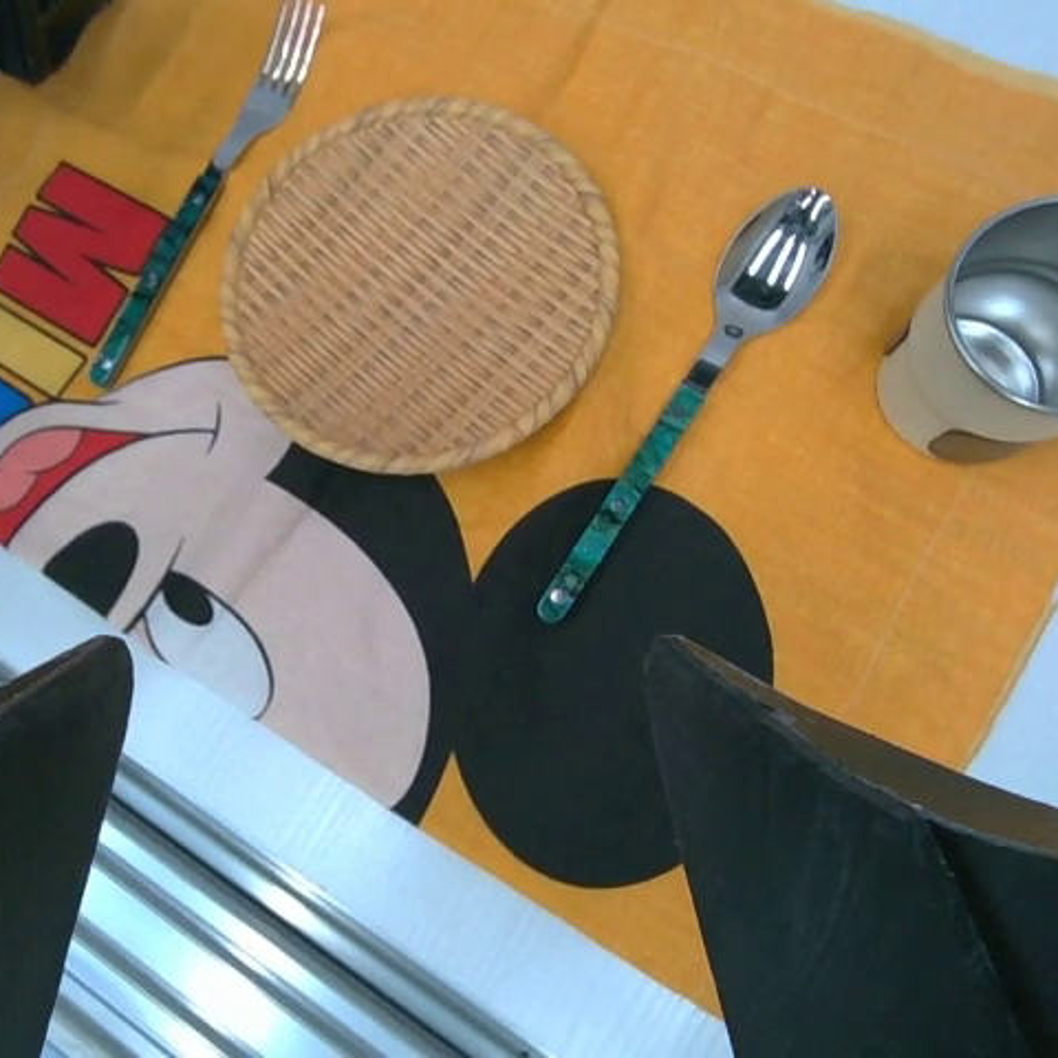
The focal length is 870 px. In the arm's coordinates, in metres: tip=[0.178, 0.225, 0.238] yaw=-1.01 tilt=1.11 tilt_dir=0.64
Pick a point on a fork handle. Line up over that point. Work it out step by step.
Fork handle: pixel (159, 265)
Where the gripper would land: (472, 705)
Gap right in the image ≈ -0.149 m
Gap up in the image ≈ 0.210 m
Image right, in the arm's axes = (cos(yaw), sin(yaw)) = (cos(-1.01), sin(-1.01)) = (0.532, -0.847)
Image up, in the arm's axes = (-sin(yaw), cos(yaw)) = (0.847, 0.532)
Move = gap right · image right + gap up · image up = -0.149 · (0.532, -0.847) + 0.210 · (0.847, 0.532) = (0.099, 0.238) m
Target = tip + move = (0.178, 0.225) + (0.099, 0.238) = (0.277, 0.463) m
Distance to move = √(0.099² + 0.238²) = 0.258 m
Lined up to begin with (within 0.02 m)? 0.258 ≥ 0.02, so no
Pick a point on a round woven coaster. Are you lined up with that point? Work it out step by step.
Round woven coaster: pixel (419, 285)
Where the gripper would land: (472, 705)
Gap right in the image ≈ -0.021 m
Gap up in the image ≈ 0.193 m
Image right, in the arm's axes = (cos(yaw), sin(yaw)) = (cos(-1.01), sin(-1.01)) = (0.532, -0.847)
Image up, in the arm's axes = (-sin(yaw), cos(yaw)) = (0.847, 0.532)
Move = gap right · image right + gap up · image up = -0.021 · (0.532, -0.847) + 0.193 · (0.847, 0.532) = (0.152, 0.120) m
Target = tip + move = (0.178, 0.225) + (0.152, 0.120) = (0.330, 0.345) m
Distance to move = √(0.152² + 0.120²) = 0.194 m
Lined up (within 0.02 m)? 0.194 ≥ 0.02, so no
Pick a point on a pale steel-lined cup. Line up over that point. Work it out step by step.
Pale steel-lined cup: pixel (1037, 274)
Where the gripper would land: (472, 705)
Gap right in the image ≈ 0.210 m
Gap up in the image ≈ 0.149 m
Image right, in the arm's axes = (cos(yaw), sin(yaw)) = (cos(-1.01), sin(-1.01)) = (0.532, -0.847)
Image up, in the arm's axes = (-sin(yaw), cos(yaw)) = (0.847, 0.532)
Move = gap right · image right + gap up · image up = 0.210 · (0.532, -0.847) + 0.149 · (0.847, 0.532) = (0.238, -0.099) m
Target = tip + move = (0.178, 0.225) + (0.238, -0.099) = (0.416, 0.126) m
Distance to move = √(0.238² + (-0.099)²) = 0.258 m
Lined up to begin with (within 0.02 m)? 0.258 ≥ 0.02, so no
